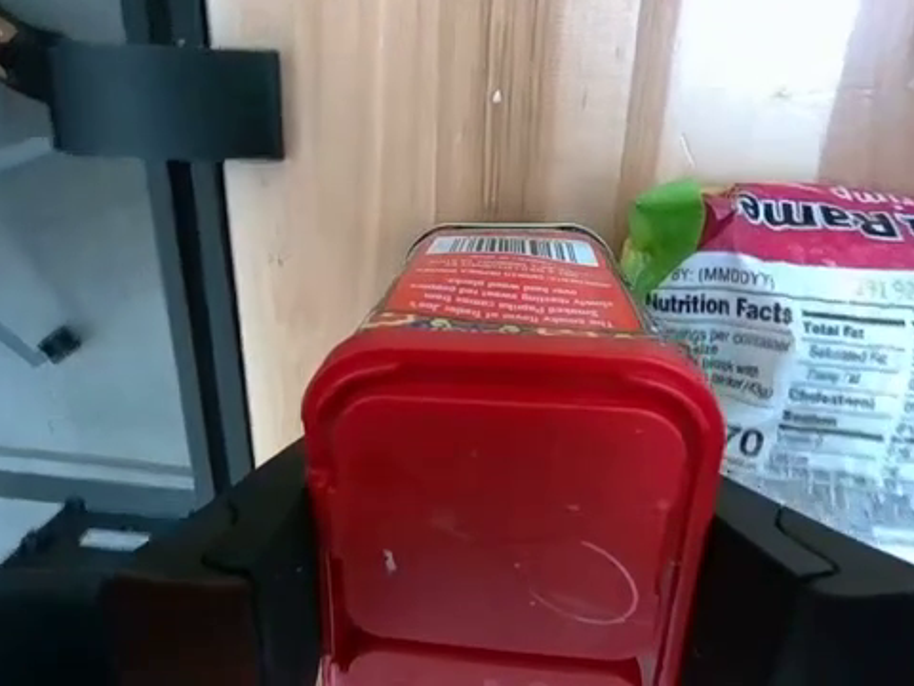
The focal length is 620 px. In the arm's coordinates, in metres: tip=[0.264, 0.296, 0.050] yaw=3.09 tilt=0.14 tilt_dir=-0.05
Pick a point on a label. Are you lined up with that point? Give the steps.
Label: at (496, 282)
Going straight down, the gripper lands at: (483, 451)
Error right in the image ≈ 0.001 m
Error up in the image ≈ 0.032 m
Image right, in the arm's axes = (cos(yaw), sin(yaw)) = (cos(3.09), sin(3.09)) = (-0.999, 0.052)
Image up, in the arm's axes = (-sin(yaw), cos(yaw)) = (-0.052, -0.999)
Move = error right * image right + error up * image up = 0.001 * (-0.999, 0.052) + 0.032 * (-0.052, -0.999) = (-0.003, -0.032) m
Target = tip + move = (0.264, 0.296) + (-0.003, -0.032) = (0.261, 0.264) m
Length of the move = sqrt((-0.003)^2 + (-0.032)^2) = 0.032 m
Lined up (within 0.02 m)? 0.032 >= 0.02, so no
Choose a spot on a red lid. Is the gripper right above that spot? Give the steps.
Red lid: at (513, 450)
Going straight down, the gripper lands at: (483, 451)
Error right in the image ≈ 0.005 m
Error up in the image ≈ 0.020 m
Image right, in the arm's axes = (cos(yaw), sin(yaw)) = (cos(3.09), sin(3.09)) = (-0.999, 0.052)
Image up, in the arm's axes = (-sin(yaw), cos(yaw)) = (-0.052, -0.999)
Move = error right * image right + error up * image up = 0.005 * (-0.999, 0.052) + 0.020 * (-0.052, -0.999) = (-0.006, -0.020) m
Target = tip + move = (0.264, 0.296) + (-0.006, -0.020) = (0.258, 0.276) m
Length of the move = sqrt((-0.006)^2 + (-0.020)^2) = 0.021 m
Lined up (within 0.02 m)? 0.021 >= 0.02, so no
